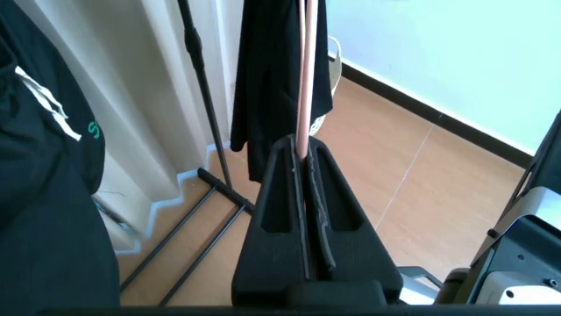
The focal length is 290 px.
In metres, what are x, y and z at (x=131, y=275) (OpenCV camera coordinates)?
(-0.582, 0.456, 1.102)

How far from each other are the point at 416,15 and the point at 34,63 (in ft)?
4.44

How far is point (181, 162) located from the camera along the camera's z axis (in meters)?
1.26

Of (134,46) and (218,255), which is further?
(218,255)

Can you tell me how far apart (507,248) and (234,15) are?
969mm

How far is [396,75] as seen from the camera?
150.3cm

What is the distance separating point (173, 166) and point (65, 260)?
33.30 inches

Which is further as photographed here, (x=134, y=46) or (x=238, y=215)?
(x=238, y=215)

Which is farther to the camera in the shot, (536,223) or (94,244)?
(94,244)

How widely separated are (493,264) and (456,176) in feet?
3.89

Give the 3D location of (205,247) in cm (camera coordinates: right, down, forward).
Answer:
(-31.0, 36.9, 118.3)

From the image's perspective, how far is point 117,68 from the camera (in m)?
0.79

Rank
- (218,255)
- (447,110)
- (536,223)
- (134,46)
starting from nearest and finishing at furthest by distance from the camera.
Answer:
1. (536,223)
2. (134,46)
3. (218,255)
4. (447,110)

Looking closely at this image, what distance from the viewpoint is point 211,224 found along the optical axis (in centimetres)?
123.7

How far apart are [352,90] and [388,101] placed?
0.692 feet

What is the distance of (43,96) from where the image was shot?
1.324 feet

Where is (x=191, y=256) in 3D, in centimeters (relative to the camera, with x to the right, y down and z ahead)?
(-36.3, 40.2, 116.2)

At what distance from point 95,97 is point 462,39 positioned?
1.36m

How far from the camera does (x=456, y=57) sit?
4.107ft

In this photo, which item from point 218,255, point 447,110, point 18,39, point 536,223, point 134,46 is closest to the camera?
point 536,223

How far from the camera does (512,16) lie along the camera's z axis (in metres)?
1.03

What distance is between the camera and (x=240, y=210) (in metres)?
1.26

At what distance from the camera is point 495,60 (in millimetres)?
1160
